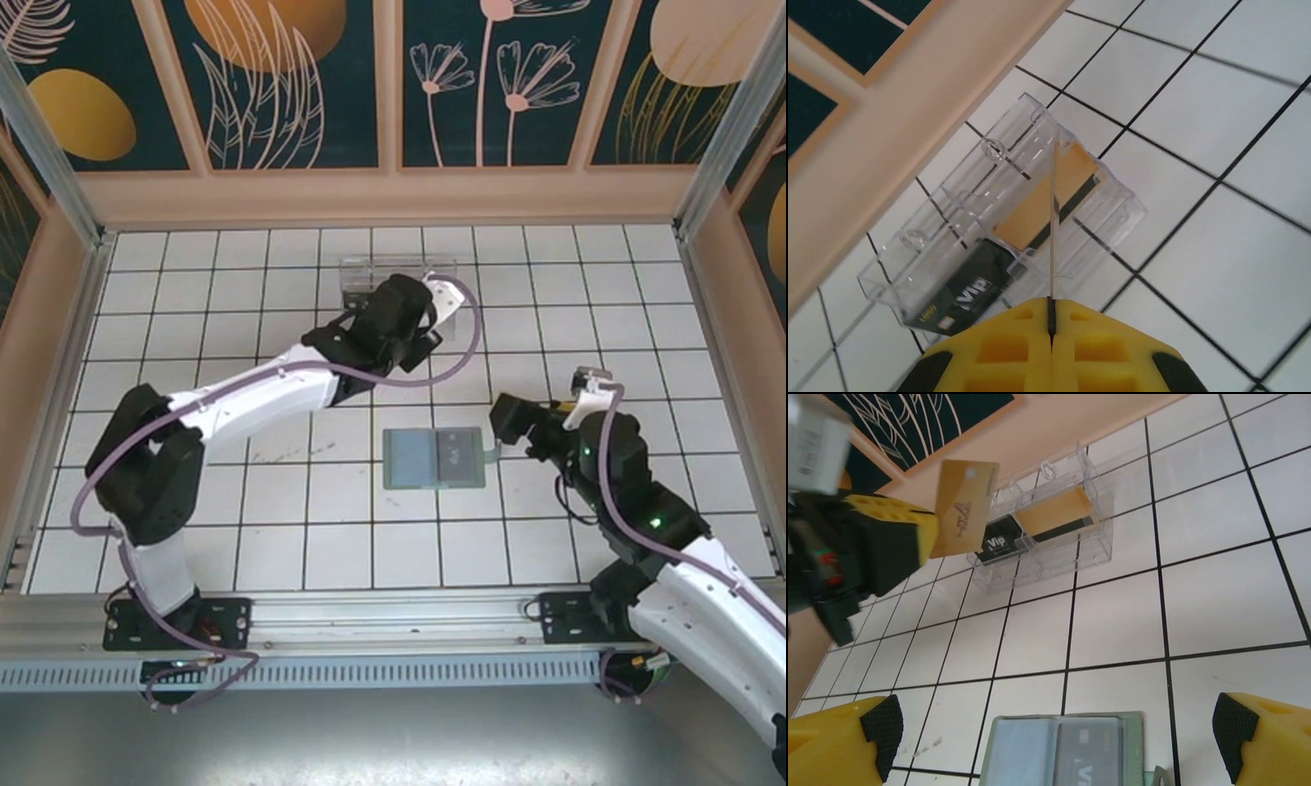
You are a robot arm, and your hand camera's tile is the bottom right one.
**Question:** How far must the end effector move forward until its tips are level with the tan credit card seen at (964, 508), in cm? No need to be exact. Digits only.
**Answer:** 18

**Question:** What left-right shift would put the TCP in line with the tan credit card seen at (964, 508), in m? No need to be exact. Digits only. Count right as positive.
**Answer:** -0.07

